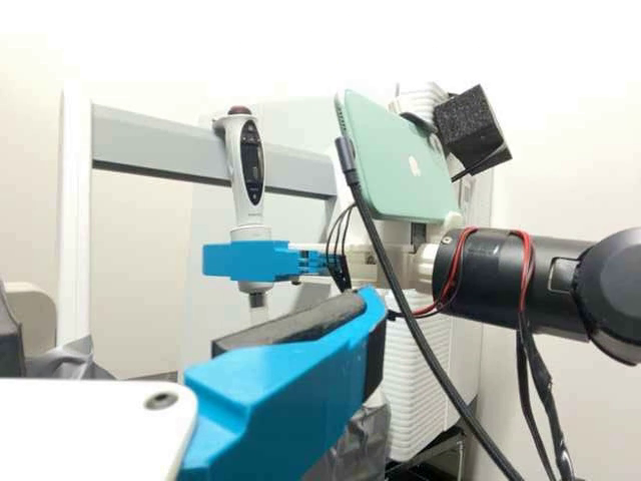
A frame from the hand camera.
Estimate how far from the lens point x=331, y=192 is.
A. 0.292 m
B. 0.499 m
B. 0.499 m
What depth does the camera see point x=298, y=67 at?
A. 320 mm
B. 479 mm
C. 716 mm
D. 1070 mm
D. 1070 mm
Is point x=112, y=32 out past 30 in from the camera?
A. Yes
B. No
A. Yes
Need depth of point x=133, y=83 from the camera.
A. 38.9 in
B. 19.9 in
A. 38.9 in
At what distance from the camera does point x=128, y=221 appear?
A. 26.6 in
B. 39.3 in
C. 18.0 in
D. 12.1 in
B. 39.3 in
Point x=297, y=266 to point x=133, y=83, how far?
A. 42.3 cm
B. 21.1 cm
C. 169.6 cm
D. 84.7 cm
D. 84.7 cm
